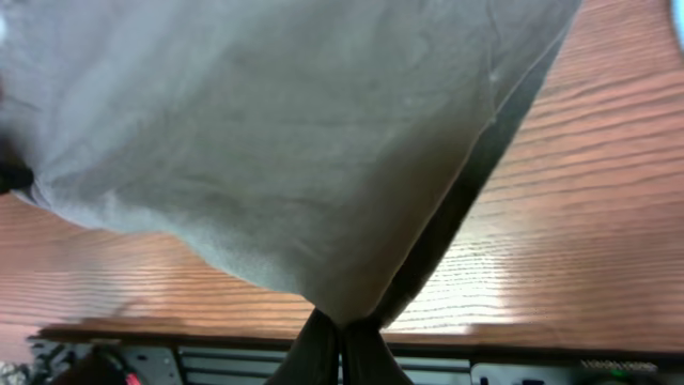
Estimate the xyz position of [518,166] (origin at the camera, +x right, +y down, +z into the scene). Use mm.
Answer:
(133, -18, 255)

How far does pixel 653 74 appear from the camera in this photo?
0.22 metres

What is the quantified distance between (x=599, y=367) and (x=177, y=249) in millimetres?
380

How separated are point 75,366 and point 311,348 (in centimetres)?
45.0

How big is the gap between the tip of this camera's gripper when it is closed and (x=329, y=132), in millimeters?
180

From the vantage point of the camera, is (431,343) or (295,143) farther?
(431,343)

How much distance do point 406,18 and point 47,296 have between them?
539 millimetres

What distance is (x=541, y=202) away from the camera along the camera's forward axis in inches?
10.11

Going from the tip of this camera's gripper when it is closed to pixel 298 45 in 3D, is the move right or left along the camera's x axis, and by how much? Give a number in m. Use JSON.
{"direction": "left", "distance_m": 0.030}

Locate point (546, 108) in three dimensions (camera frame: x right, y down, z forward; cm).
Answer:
(14.5, -5.8, 24.0)

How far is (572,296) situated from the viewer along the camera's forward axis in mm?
268

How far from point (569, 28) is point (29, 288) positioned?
64.7cm

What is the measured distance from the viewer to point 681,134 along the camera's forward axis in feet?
0.73

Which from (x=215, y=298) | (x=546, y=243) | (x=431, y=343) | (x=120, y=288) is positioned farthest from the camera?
(x=120, y=288)

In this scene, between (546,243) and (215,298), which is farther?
(215,298)

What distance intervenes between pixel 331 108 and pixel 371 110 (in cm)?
2.9

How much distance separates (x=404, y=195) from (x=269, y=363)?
0.751 feet

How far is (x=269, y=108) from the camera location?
266 millimetres

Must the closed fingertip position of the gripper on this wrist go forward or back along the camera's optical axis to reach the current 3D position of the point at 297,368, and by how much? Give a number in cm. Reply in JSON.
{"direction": "back", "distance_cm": 3.7}

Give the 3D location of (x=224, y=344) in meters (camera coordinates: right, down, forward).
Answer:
(-0.120, 0.162, 0.364)

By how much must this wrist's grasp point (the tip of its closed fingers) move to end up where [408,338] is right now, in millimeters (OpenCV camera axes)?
(64, 100, 221)

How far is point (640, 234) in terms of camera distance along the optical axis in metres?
0.24

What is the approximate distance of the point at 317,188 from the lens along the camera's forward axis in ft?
0.84

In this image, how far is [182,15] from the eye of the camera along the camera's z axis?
0.28 m

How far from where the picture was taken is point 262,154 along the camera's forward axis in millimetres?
267

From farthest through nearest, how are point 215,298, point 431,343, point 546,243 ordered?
point 215,298 > point 431,343 > point 546,243

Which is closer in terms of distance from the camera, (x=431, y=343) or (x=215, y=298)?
(x=431, y=343)
